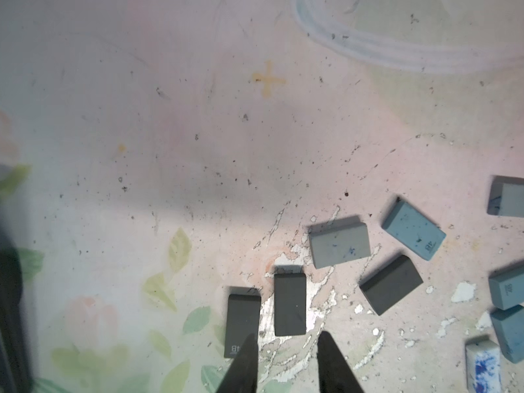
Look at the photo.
From the camera's view, is the claim 'the grey-blue eraser seen at (x=518, y=284) is not left of the blue eraser seen at (x=407, y=225)' mistaken?
Answer: no
Tallying items from right to left across the image, does the grey-blue eraser seen at (x=518, y=284) get tallied before the blue eraser seen at (x=407, y=225)?
Answer: yes
